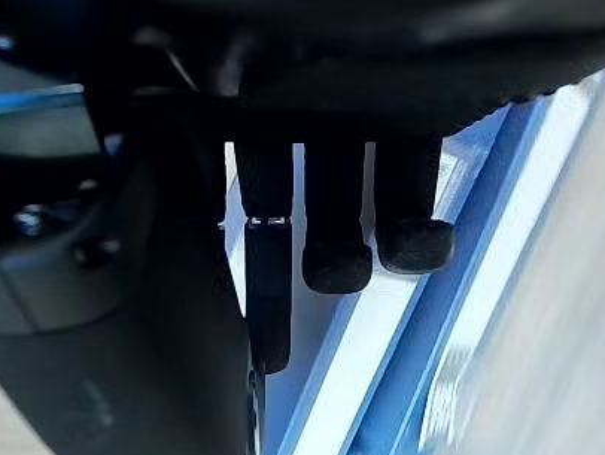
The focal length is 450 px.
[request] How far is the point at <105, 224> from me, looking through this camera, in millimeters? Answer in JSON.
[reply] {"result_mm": 45}
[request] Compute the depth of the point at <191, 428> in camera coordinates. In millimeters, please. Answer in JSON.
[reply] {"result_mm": 61}
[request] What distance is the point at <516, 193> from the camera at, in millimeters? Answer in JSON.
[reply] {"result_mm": 136}
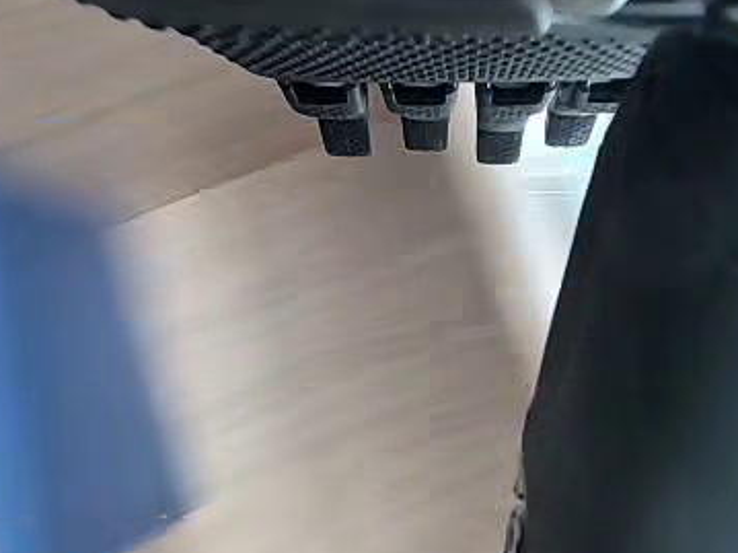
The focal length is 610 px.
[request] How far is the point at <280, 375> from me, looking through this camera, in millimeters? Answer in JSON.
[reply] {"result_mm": 617}
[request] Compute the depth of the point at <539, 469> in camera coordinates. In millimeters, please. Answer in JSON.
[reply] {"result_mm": 66}
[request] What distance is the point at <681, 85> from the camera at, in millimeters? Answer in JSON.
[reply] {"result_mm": 50}
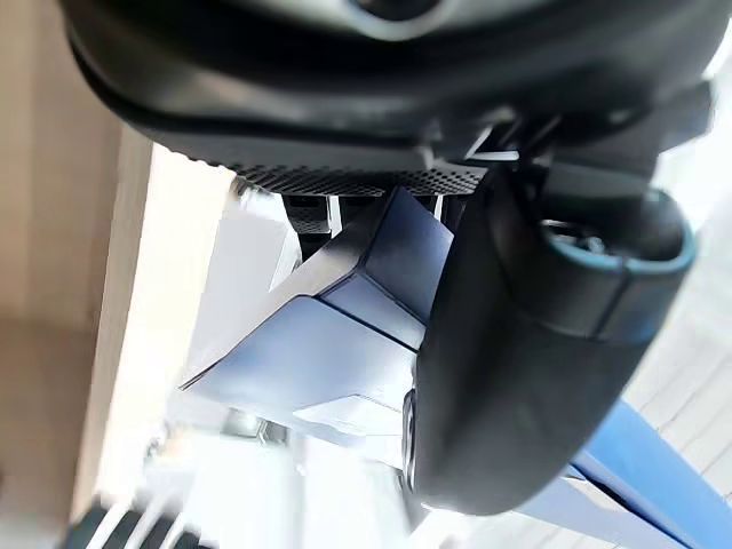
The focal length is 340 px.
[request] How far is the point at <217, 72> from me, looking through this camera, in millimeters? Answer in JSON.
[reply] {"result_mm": 43}
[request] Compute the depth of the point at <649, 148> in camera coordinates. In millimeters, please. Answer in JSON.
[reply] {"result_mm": 49}
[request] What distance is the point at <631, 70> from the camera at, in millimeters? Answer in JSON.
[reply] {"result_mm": 42}
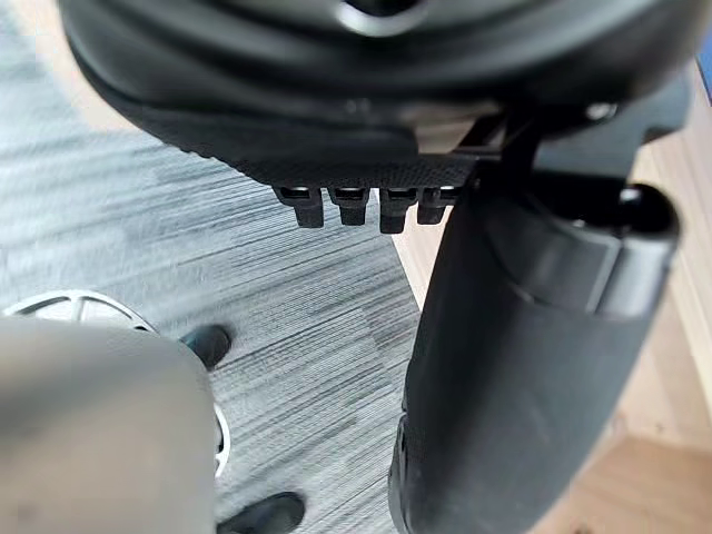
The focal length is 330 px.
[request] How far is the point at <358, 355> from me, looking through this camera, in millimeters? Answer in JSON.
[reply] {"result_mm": 633}
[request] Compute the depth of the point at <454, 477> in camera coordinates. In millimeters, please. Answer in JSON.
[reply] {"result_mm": 59}
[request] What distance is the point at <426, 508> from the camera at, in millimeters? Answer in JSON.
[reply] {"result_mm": 66}
